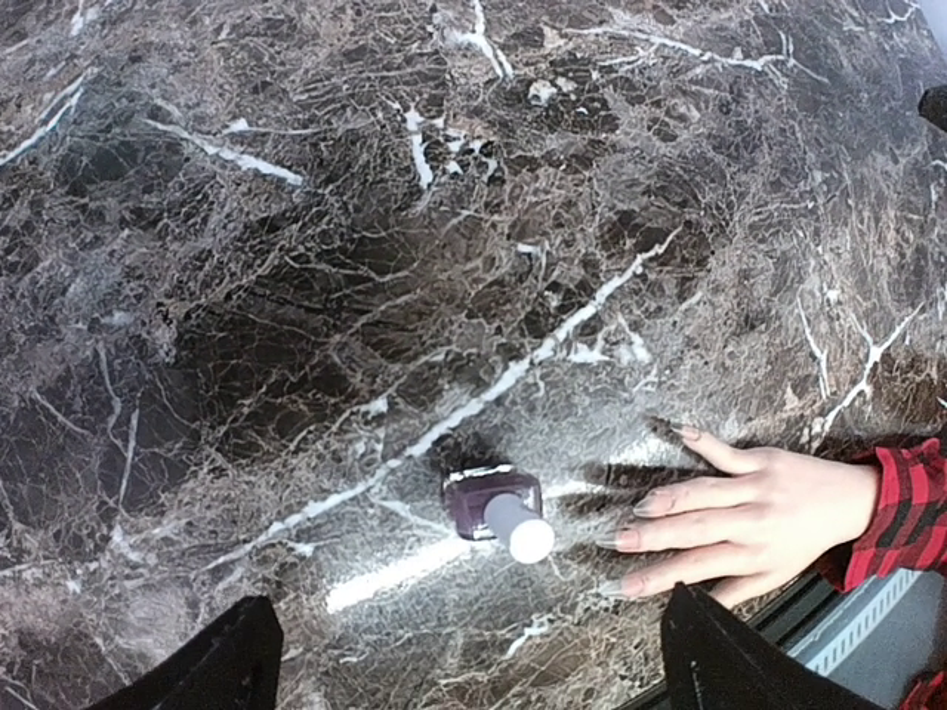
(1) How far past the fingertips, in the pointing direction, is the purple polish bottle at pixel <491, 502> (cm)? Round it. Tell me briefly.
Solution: 8 centimeters.
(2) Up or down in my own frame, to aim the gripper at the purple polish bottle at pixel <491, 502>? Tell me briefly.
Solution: The gripper should go down.
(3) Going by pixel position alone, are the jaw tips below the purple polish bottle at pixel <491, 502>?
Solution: Yes.
